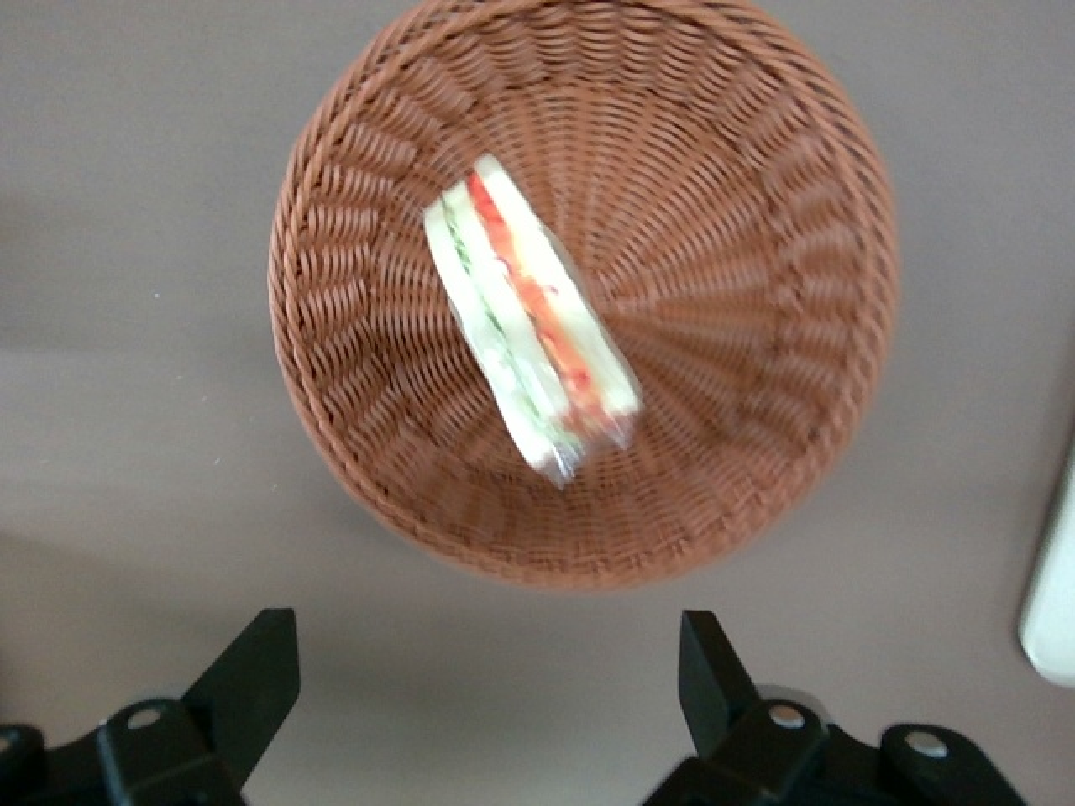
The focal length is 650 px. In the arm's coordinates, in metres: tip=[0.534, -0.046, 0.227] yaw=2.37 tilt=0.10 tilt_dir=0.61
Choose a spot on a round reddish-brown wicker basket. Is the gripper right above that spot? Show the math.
Round reddish-brown wicker basket: at (756, 252)
Where the gripper would land: (525, 404)
Gap right in the picture ≈ 0.122 m
Gap up in the picture ≈ 0.084 m
Picture right, in the arm's axes = (cos(yaw), sin(yaw)) = (cos(2.37), sin(2.37)) = (-0.717, 0.697)
Picture up, in the arm's axes = (-sin(yaw), cos(yaw)) = (-0.697, -0.717)
Move = gap right × picture right + gap up × picture up = 0.122 × (-0.717, 0.697) + 0.084 × (-0.697, -0.717) = (-0.146, 0.025) m
Goal = tip + move = (0.534, -0.046) + (-0.146, 0.025) = (0.388, -0.021) m
Length of the move = √((-0.146)² + 0.025²) = 0.148 m
Lined up (within 0.02 m)? 0.148 ≥ 0.02, so no
